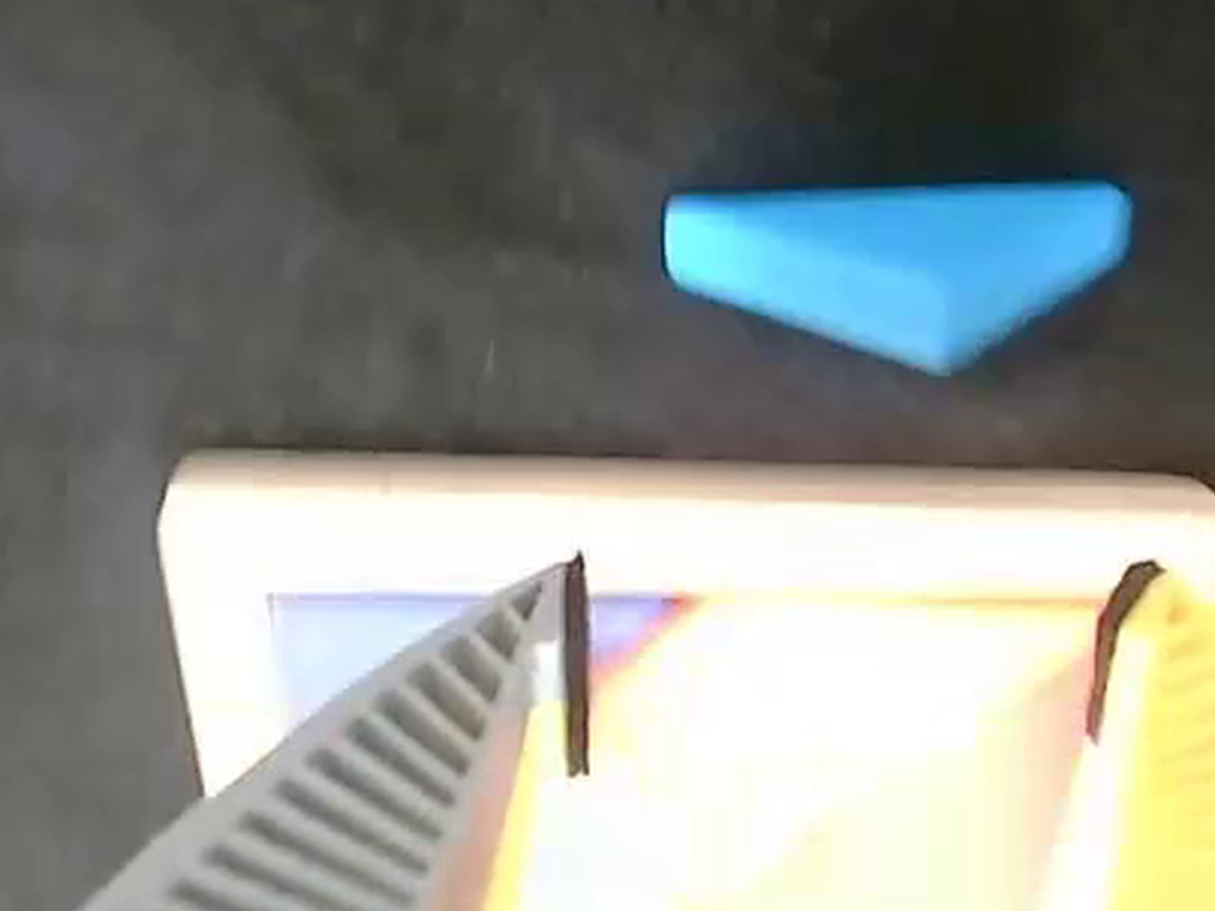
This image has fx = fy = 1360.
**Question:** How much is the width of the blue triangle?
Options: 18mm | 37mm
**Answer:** 18mm

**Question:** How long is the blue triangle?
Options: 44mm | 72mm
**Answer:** 44mm

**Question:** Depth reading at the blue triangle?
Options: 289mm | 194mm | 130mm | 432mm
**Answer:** 130mm

